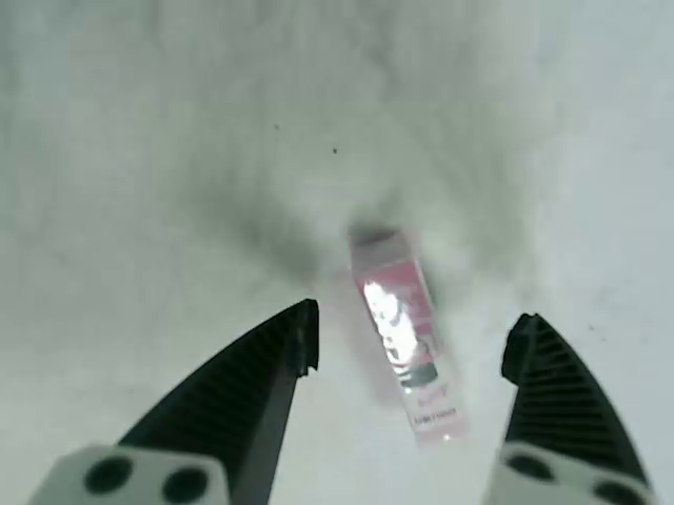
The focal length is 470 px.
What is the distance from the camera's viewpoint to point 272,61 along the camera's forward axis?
0.13m

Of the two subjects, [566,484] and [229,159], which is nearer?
[566,484]

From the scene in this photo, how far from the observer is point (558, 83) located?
5.24 inches

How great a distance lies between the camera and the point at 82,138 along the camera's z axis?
13.0 cm

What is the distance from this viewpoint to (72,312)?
15.4cm

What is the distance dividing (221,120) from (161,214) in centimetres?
3.5

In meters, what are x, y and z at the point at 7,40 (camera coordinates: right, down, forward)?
(-0.087, -0.054, 0.120)

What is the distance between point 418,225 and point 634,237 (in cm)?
6.8

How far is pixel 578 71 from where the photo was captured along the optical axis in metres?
0.13

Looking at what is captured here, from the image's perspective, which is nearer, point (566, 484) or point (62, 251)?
point (566, 484)

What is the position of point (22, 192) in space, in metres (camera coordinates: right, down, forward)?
(-0.093, -0.017, 0.136)

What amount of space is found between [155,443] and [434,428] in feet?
0.34

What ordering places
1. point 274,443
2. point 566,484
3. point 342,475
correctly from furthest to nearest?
point 342,475 > point 274,443 > point 566,484

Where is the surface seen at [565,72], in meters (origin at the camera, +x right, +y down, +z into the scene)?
(0.060, -0.050, 0.132)

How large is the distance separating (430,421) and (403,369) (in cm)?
2.4

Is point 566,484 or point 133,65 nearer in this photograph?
point 566,484

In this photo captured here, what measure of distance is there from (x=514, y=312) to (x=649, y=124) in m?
0.07

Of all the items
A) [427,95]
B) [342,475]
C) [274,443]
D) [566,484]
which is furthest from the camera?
[342,475]

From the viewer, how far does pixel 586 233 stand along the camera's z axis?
0.485 feet

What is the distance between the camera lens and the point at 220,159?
0.451 feet

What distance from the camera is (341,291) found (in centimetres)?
15.5

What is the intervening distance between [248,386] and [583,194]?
111 millimetres

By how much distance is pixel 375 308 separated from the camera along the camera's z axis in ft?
0.46
